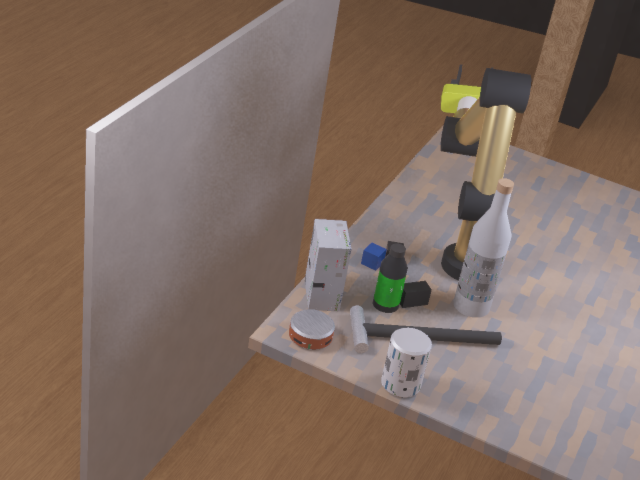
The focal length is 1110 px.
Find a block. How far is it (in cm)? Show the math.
Position in the image: (415, 294)
Opposite edges: (402, 295), (430, 292)
Size in the image = sqrt((430 - 402)^2 + (295 - 292)^2) = 28 px
Real size ≈ 5.9 cm
Depth = focal length * real size / size in the image = 1110 * 5.9 / 28 = 233.9 cm
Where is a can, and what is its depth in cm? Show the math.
Position in the image: (311, 329)
Opposite edges: (290, 325), (333, 334)
Size in the image = sqrt((333 - 290)^2 + (334 - 325)^2) = 44 px
Real size ≈ 8.3 cm
Depth = focal length * real size / size in the image = 1110 * 8.3 / 44 = 209.4 cm
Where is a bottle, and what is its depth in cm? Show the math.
Position in the image: (485, 256)
Opposite edges: (469, 242), (506, 252)
Size in the image = sqrt((506 - 469)^2 + (252 - 242)^2) = 38 px
Real size ≈ 7.5 cm
Depth = focal length * real size / size in the image = 1110 * 7.5 / 38 = 219.1 cm
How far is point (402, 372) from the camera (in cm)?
197.0
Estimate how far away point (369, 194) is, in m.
4.102
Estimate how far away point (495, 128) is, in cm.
219.3
